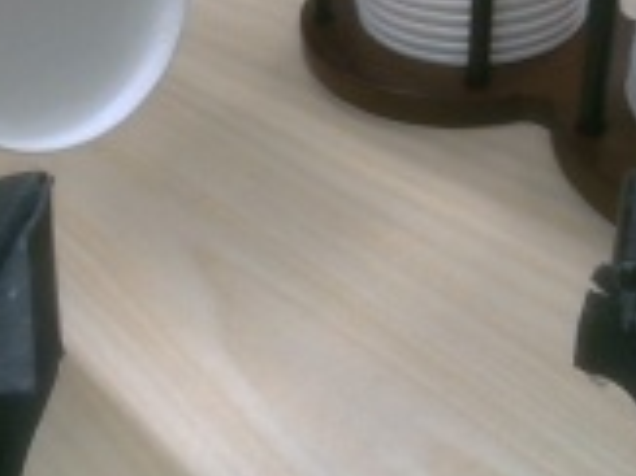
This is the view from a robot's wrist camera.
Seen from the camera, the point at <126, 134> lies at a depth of 27.6 centimeters.
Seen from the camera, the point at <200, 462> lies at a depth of 18.8 centimeters.
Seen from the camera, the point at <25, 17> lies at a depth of 12.3 centimeters.
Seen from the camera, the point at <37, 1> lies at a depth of 12.4 centimeters.
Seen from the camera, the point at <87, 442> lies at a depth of 19.3 centimeters.
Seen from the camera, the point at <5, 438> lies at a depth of 7.7 centimeters.
